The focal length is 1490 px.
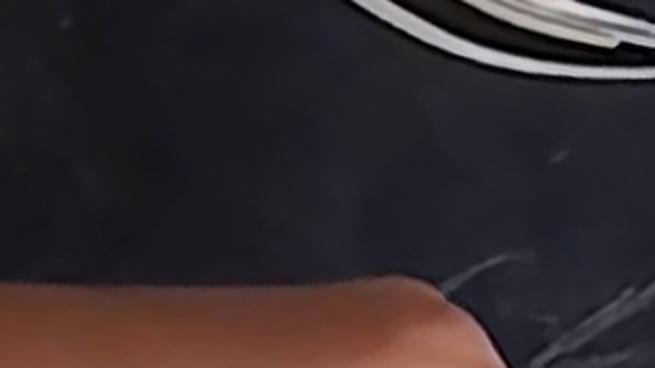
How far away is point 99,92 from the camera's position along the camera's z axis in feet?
1.19

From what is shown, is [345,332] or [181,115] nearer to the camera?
[345,332]

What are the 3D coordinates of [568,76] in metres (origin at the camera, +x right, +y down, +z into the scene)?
(0.059, -0.026, 0.365)

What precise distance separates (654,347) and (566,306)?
2.2cm

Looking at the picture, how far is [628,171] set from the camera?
0.36 meters

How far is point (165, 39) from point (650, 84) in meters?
0.12

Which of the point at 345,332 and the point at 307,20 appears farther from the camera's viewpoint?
the point at 307,20

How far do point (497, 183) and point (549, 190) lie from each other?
13mm

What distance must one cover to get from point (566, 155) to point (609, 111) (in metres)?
0.02

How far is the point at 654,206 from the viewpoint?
0.35m

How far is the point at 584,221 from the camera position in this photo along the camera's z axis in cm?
35.2

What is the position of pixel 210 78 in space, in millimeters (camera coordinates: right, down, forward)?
(-28, -26, 363)

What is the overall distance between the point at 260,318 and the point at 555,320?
14.2 cm

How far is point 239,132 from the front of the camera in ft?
1.18

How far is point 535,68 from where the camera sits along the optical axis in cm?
36.6

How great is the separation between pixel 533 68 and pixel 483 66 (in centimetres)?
1.2

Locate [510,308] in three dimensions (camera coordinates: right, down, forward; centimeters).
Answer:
(4.2, 2.9, 34.4)

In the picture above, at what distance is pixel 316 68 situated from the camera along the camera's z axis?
1.192 ft

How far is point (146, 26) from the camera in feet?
1.21

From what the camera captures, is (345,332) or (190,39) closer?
(345,332)

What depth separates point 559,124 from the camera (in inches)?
14.19
